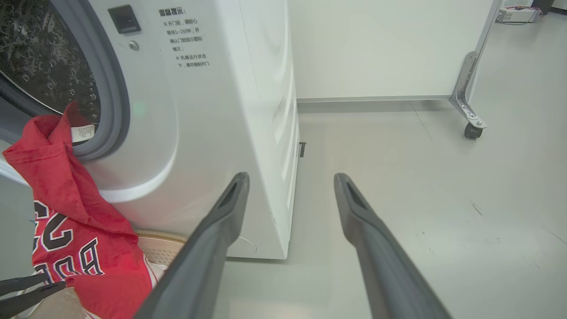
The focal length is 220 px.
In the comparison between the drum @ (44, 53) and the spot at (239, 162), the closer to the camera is the spot at (239, 162).
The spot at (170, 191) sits 309 millimetres from the camera.
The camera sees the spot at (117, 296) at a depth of 301 millimetres.
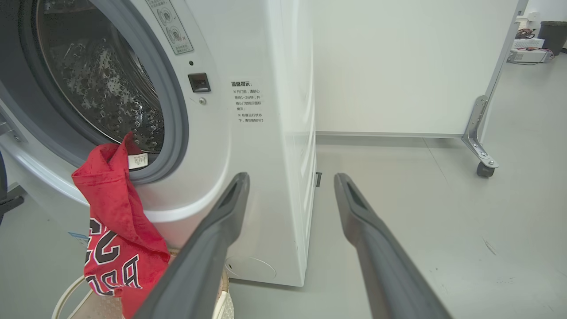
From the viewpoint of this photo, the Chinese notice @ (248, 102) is 224 millimetres away.
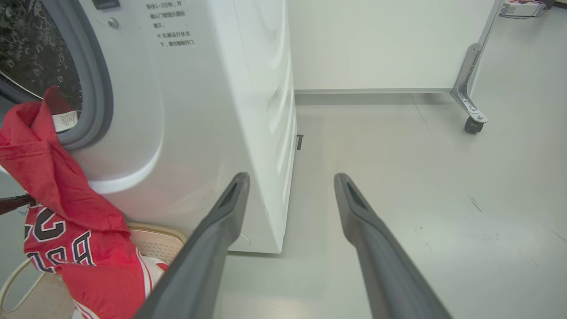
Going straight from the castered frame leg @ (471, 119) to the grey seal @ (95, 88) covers 898 millimetres.
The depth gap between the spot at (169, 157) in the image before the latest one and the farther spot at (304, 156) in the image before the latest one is 116 millimetres.
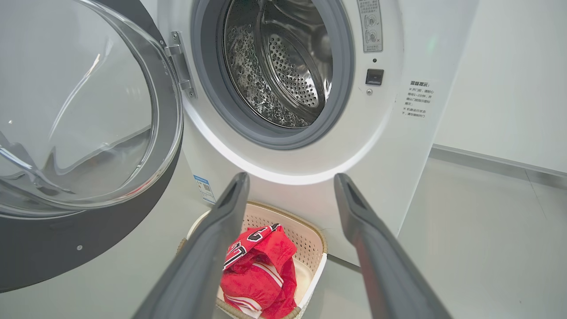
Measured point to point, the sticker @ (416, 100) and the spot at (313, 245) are 355 millimetres apart.
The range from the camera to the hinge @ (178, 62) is 443 millimetres.
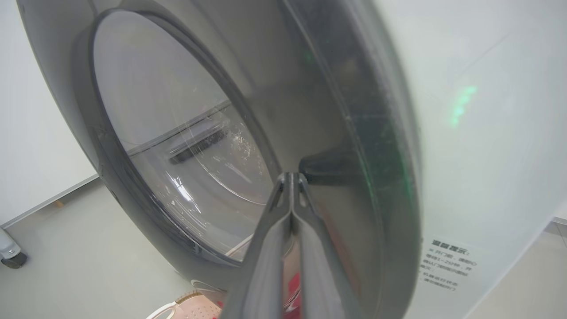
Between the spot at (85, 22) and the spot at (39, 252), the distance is 853 millimetres.
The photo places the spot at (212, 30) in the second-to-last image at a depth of 414 millimetres.
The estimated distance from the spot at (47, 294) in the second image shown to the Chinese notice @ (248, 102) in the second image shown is 757 millimetres.
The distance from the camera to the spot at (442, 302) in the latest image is 139 millimetres.
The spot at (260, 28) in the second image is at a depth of 183 millimetres.
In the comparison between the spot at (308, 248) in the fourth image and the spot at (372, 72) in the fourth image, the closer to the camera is the spot at (372, 72) in the fourth image.
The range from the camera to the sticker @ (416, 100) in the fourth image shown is 267 millimetres.
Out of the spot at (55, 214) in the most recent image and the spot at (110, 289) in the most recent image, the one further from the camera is the spot at (55, 214) in the most recent image.
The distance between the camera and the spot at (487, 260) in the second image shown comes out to 480 millimetres.
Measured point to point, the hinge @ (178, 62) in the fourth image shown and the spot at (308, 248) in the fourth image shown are 492 millimetres apart.
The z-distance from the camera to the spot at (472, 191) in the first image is 536 millimetres.
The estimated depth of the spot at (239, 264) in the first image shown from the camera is 466 millimetres.
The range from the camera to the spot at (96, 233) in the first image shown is 324 millimetres.
